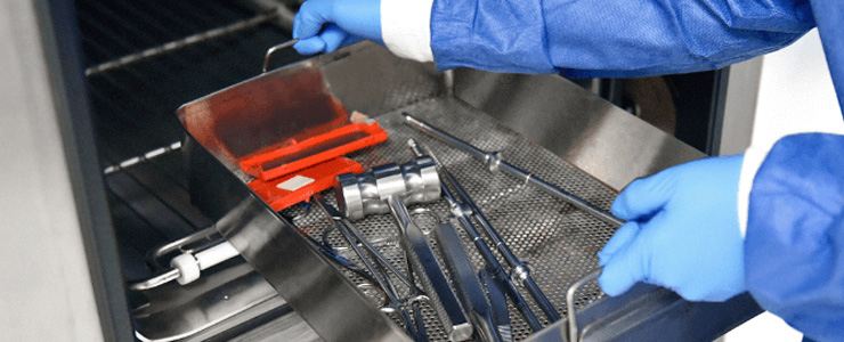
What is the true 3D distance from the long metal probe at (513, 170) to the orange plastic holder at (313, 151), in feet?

About 0.6 feet

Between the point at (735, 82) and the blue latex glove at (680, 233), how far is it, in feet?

About 1.4 feet

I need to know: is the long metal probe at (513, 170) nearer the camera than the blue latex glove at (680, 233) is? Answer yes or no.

No

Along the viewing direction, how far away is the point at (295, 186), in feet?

About 3.9 feet

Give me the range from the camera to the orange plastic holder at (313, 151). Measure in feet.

About 4.1 feet

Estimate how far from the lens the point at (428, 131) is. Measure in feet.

About 4.3 feet

